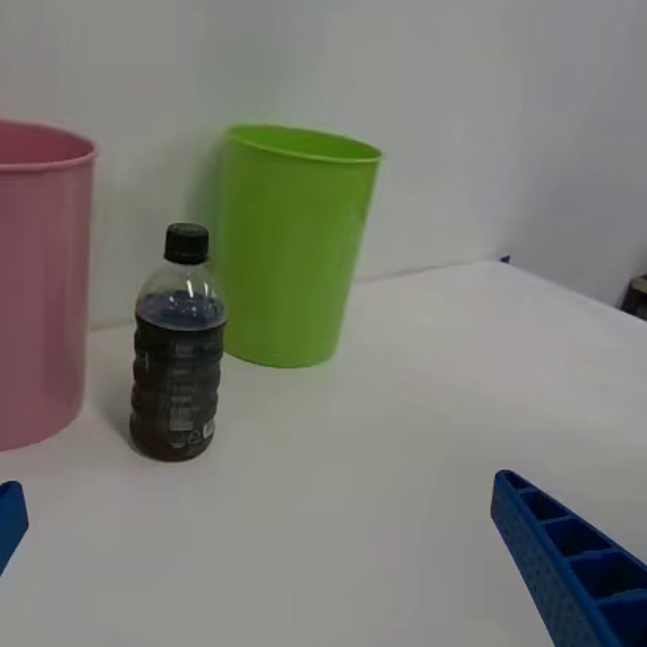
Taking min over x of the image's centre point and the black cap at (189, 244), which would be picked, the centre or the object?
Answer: The object.
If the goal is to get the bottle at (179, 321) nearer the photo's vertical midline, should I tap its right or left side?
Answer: Left.
